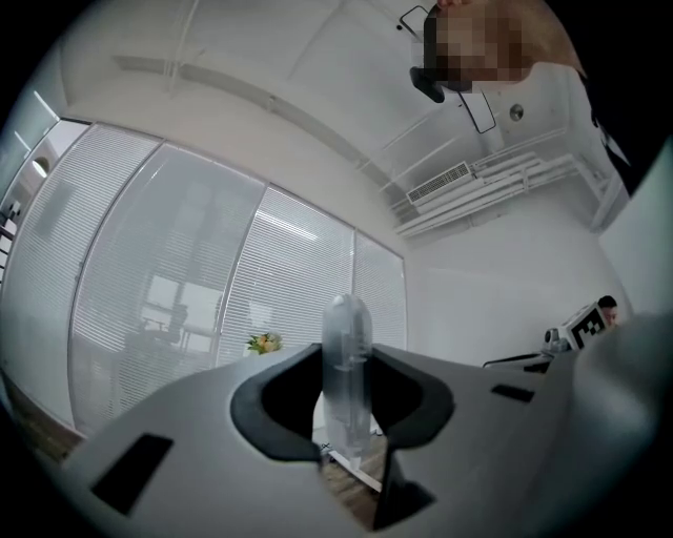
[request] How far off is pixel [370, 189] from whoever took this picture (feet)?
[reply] Looks like 7.1 feet.
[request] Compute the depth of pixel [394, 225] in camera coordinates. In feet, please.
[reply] I'd estimate 7.7 feet.
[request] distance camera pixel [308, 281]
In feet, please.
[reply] It's about 4.1 feet away.
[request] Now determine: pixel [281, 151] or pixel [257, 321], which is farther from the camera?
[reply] That would be pixel [281, 151].
